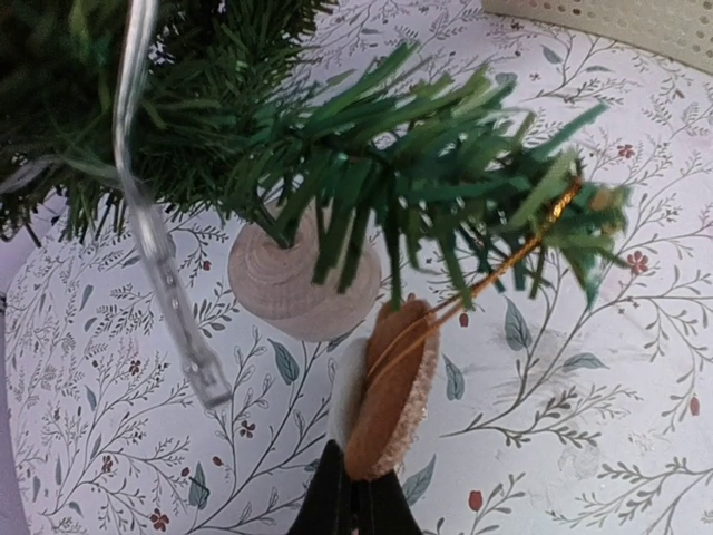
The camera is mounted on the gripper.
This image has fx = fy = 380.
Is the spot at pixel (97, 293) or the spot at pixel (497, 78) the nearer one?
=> Closer: the spot at pixel (497, 78)
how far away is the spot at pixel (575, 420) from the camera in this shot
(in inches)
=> Somewhere near 6.4 inches.
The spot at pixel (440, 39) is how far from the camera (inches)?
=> It's 12.9 inches away.
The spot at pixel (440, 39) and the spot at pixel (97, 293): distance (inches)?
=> It's about 17.1 inches.
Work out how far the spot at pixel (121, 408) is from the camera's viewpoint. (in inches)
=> Looks like 10.3 inches.
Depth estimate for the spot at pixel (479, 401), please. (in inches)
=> 7.3 inches or so.
